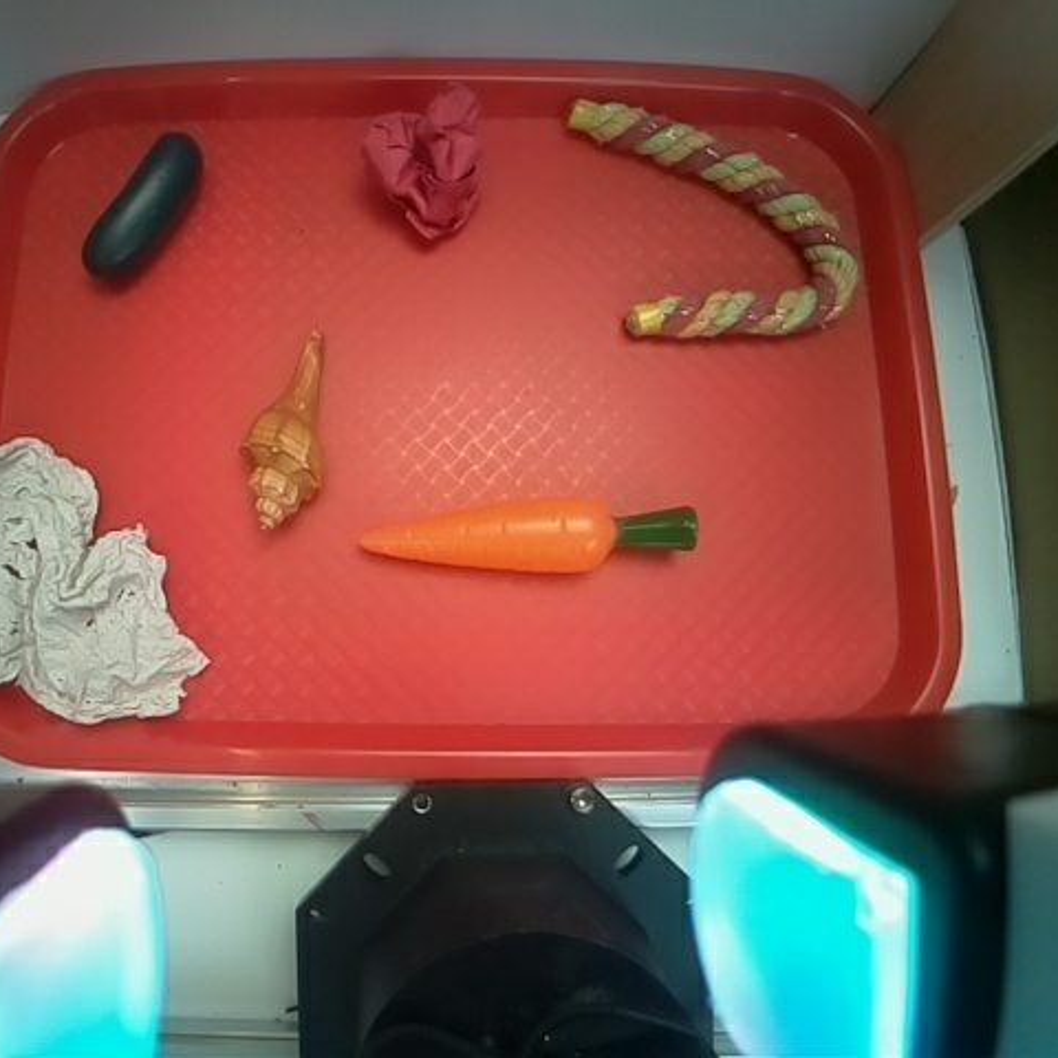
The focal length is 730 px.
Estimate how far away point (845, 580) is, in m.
0.298
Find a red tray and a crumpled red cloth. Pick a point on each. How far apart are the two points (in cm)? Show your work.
Red tray: at (911, 554), depth ≈ 29.2 cm
Crumpled red cloth: at (430, 162), depth ≈ 28.7 cm
Offset in the image plane ≈ 25.3 cm
Depth offset = 29.2 − 28.7 = 0.5 cm
Straight-line distance = √(offset in the image plane² + depth offset²) = √(25.3² + 0.5²) = 25.3 cm
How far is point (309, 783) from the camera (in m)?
0.285
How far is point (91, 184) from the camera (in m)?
0.308
